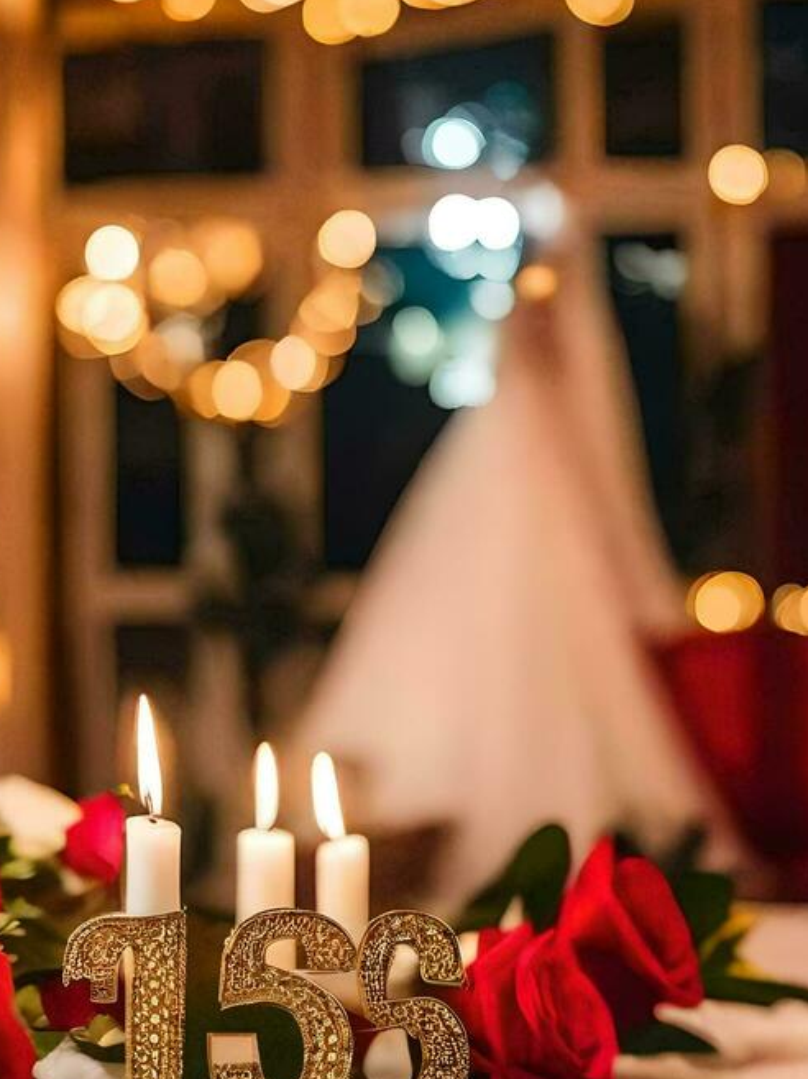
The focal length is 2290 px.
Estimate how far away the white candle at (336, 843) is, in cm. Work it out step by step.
Edges: (332, 757), (339, 924)
True size ~ 8.1 cm
Size in pixels = sqrt((339 - 332)**2 + (924 - 757)**2) = 167 px
Depth = focal length * true size / size in pixels = 2290 * 8.1 / 167 = 111.1 cm
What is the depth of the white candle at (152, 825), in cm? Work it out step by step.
Edges: (147, 697), (147, 917)
True size ~ 9.8 cm
Size in pixels = 917 - 697 = 220 px
Depth = focal length * true size / size in pixels = 2290 * 9.8 / 220 = 102.0 cm
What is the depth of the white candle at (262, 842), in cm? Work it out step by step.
Edges: (264, 741), (264, 911)
True size ~ 7.9 cm
Size in pixels = 911 - 741 = 170 px
Depth = focal length * true size / size in pixels = 2290 * 7.9 / 170 = 106.4 cm
